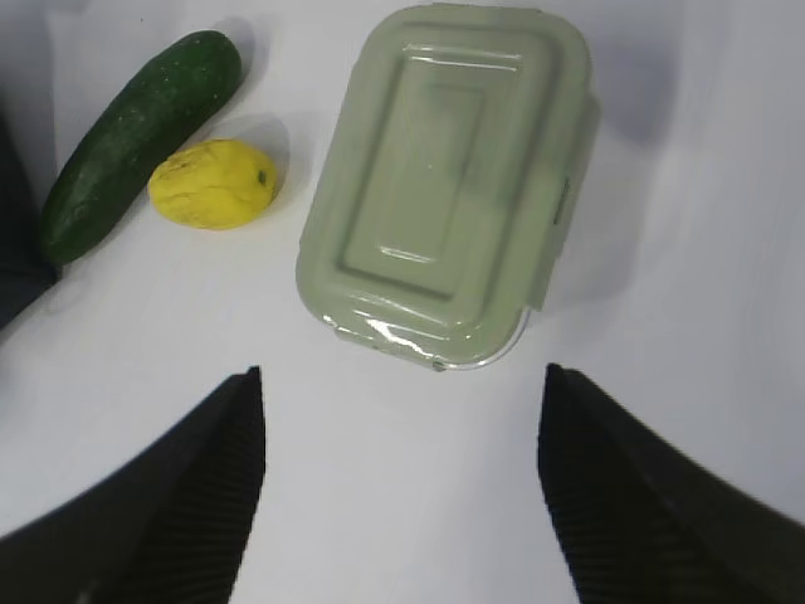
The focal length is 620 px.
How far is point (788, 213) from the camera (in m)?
0.244
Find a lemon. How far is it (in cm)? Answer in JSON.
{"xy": [216, 183], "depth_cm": 31.2}
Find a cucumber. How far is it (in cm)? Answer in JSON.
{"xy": [189, 81], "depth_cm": 34.1}
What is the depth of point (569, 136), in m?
0.231
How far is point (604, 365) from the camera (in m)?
0.260
